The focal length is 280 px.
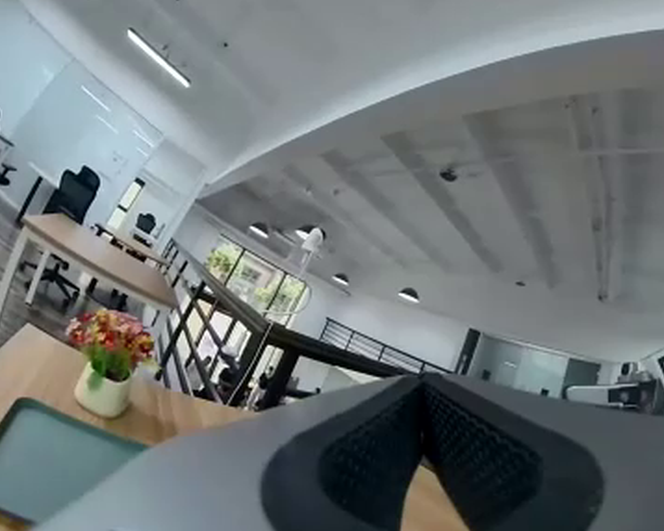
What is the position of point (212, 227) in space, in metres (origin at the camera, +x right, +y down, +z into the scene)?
(-3.268, -0.972, 7.686)

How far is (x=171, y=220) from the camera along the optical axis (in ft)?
15.79

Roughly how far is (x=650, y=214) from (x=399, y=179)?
3824mm

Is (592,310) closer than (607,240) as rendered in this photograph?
No

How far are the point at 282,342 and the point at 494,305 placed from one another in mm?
6418

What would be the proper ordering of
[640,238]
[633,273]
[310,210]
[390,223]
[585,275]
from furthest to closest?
[310,210] > [390,223] > [585,275] > [633,273] > [640,238]

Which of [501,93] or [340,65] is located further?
[340,65]

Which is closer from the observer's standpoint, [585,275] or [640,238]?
[640,238]

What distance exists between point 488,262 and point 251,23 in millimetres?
6301

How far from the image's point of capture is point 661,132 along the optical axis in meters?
1.13

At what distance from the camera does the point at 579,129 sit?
5.326ft

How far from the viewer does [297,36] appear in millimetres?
2830

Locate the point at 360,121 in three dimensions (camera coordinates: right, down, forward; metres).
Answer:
(0.135, -0.824, 1.488)

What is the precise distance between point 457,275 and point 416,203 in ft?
9.78

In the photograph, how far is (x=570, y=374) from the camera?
5.13 metres

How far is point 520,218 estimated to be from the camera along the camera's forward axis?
3.42 m

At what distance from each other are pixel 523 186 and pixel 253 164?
3.42 metres

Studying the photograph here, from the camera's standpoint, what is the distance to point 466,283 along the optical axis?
6721 mm

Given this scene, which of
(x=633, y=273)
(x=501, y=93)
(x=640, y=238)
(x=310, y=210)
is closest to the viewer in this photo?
(x=501, y=93)

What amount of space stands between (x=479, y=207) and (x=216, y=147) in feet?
15.99

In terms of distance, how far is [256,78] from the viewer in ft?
13.02

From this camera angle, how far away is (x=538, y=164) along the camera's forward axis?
2.53 metres

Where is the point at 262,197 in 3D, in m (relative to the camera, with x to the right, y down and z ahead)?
(-2.025, -1.887, 8.057)
